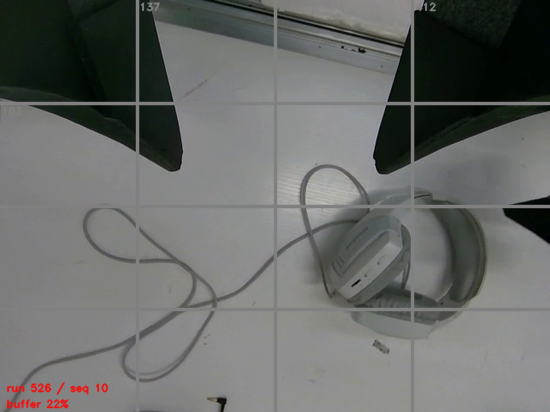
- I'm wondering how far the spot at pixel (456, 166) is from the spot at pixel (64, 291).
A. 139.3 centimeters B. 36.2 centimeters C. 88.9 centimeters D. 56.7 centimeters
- D.
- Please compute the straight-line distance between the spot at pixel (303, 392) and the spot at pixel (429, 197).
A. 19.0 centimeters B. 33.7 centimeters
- B.
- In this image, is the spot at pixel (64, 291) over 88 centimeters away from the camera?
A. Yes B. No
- B.
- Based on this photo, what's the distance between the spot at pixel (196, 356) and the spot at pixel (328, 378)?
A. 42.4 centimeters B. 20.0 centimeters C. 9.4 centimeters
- B.
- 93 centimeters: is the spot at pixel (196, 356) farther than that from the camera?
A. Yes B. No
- B.
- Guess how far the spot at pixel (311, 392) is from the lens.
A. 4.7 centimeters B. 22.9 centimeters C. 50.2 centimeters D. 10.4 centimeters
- C.
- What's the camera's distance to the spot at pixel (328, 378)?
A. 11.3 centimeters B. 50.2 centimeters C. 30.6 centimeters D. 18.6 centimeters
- B.
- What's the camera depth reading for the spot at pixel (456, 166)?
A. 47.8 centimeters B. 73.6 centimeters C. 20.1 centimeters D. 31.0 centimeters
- A.
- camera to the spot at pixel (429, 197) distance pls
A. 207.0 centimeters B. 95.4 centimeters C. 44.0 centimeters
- C.
